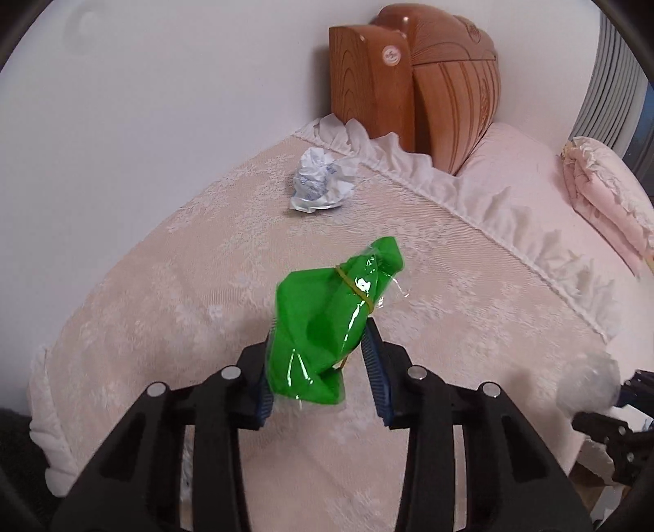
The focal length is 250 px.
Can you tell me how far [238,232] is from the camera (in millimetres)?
275

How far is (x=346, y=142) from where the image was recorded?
0.359m

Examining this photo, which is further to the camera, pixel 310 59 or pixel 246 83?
pixel 310 59

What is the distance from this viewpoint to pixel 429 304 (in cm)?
22.0

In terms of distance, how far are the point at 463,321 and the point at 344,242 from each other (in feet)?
0.476

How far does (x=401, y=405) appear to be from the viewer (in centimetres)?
6.5

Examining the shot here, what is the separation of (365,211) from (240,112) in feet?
0.744

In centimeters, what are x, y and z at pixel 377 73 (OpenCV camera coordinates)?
(7.7, -28.7, 29.2)

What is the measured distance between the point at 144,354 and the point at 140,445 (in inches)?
8.39

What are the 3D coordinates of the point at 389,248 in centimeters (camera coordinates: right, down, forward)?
(3.2, -0.9, 12.6)

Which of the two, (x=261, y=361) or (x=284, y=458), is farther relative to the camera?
(x=284, y=458)

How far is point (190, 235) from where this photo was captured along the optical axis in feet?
0.905

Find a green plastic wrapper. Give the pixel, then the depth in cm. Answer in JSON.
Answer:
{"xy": [331, 323], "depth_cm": 10.1}

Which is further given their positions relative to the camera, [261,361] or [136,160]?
[136,160]

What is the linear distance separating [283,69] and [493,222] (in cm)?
36.8

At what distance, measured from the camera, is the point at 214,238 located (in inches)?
10.70

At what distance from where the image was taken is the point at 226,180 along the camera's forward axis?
33.0 centimetres

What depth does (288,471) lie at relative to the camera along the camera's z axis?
5.78 inches

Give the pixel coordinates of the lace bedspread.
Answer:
(163, 328)
